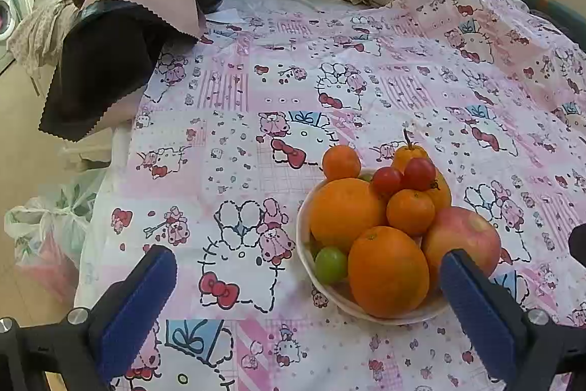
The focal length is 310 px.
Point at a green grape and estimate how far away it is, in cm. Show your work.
Pixel: (331, 265)
Edge pixels: (329, 285), (331, 246)
Apparent span = √((331 - 329)² + (285 - 246)²) = 39 px
True span ≈ 3.6 cm
Depth = focal length × true span / apparent span = 310 × 3.6 / 39 = 28.6 cm
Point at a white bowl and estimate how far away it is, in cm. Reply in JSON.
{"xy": [399, 321], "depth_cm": 24.2}
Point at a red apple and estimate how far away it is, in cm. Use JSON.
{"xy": [462, 241], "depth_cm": 23.7}
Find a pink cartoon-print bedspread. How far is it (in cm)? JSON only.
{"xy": [356, 89], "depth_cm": 55.9}
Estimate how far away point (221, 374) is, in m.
0.211
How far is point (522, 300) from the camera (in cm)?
27.3
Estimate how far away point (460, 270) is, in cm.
9.2
